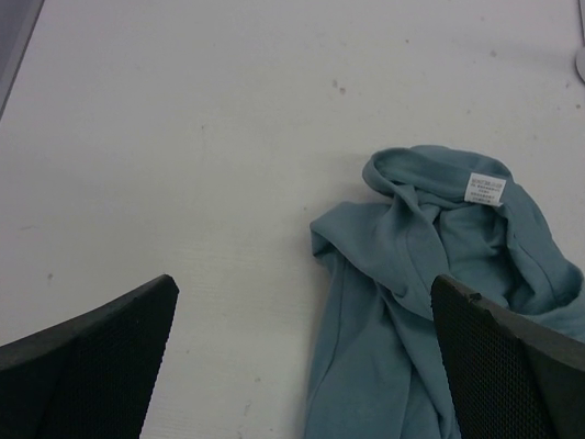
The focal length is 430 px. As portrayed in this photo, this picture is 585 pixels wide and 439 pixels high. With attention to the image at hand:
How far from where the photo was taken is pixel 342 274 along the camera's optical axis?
13.10 inches

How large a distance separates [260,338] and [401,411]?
130mm

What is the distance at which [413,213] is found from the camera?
0.303m

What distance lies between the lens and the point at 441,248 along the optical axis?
29.5cm

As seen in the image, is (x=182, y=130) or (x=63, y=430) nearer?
(x=63, y=430)

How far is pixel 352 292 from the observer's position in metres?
0.325

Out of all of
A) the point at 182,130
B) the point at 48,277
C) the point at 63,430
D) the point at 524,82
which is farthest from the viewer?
the point at 524,82

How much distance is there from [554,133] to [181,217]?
1.286 ft

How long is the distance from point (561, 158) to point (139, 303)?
0.456 m

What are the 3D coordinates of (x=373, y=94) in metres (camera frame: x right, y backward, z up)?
(0.084, -0.438, 0.127)

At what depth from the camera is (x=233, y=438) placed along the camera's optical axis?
33.6 cm

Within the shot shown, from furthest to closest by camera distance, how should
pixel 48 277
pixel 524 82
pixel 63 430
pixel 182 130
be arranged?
1. pixel 524 82
2. pixel 182 130
3. pixel 48 277
4. pixel 63 430

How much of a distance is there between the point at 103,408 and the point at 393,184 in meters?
0.250

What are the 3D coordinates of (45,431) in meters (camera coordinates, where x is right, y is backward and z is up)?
(-0.047, -0.083, -0.041)

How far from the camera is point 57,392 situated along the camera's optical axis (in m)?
0.087

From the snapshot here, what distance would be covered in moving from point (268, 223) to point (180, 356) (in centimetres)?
13.5

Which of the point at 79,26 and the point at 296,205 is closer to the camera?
the point at 296,205

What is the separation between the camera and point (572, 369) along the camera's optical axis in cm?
6.6

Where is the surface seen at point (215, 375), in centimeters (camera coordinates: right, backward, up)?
(-6.3, -34.9, -12.8)

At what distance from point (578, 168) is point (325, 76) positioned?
0.925 ft

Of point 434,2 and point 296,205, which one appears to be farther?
point 434,2

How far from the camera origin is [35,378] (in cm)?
8.1

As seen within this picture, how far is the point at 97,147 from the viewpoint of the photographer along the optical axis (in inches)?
15.89
